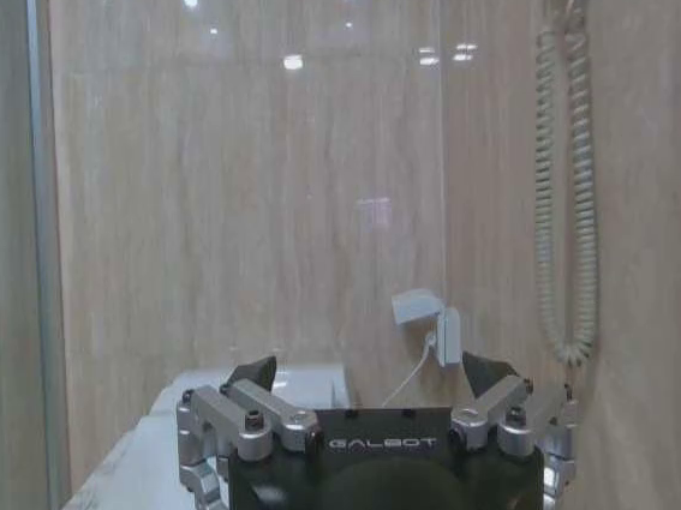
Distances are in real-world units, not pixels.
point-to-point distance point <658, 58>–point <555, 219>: 12.8 cm.
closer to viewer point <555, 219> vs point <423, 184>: Point <555, 219>.
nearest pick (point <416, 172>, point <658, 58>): Point <658, 58>.
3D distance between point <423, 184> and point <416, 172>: 3.1 cm.
